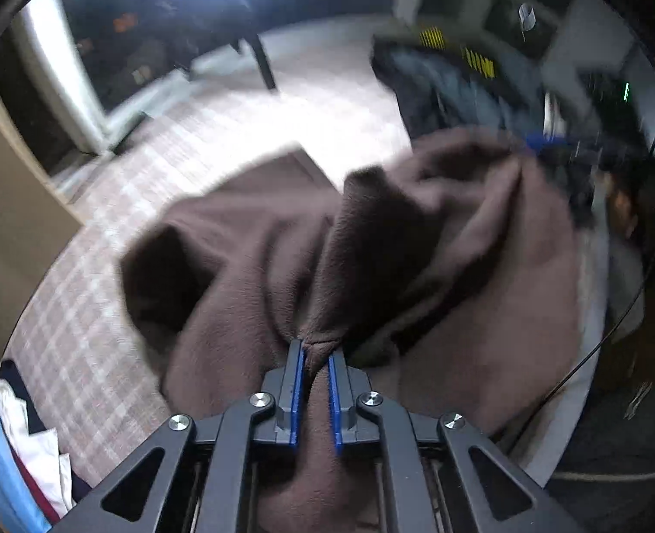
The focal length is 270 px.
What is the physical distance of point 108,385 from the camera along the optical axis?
6.20 inches

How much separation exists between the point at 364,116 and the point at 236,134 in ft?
0.506

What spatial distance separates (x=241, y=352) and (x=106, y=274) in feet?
0.646

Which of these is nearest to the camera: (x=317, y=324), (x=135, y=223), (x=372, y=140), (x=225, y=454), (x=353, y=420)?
(x=225, y=454)

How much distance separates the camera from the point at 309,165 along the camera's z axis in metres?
0.244

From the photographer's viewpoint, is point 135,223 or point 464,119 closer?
point 135,223

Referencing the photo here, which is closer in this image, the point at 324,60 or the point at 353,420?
the point at 353,420

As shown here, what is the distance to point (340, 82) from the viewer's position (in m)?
0.316

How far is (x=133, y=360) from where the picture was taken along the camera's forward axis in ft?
0.569

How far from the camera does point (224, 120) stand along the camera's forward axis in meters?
0.264

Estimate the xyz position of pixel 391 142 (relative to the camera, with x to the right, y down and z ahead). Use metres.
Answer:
(0.074, -0.141, 0.273)

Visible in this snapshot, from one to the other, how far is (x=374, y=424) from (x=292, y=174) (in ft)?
0.720

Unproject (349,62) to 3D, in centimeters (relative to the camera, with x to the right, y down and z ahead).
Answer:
(4.0, -34.3, 34.8)

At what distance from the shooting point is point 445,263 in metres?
0.136

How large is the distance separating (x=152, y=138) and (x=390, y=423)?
357mm

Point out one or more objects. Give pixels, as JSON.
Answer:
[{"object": "brown fleece", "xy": [472, 296]}]

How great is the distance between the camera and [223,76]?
0.303m

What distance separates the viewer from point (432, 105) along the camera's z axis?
11.19 inches
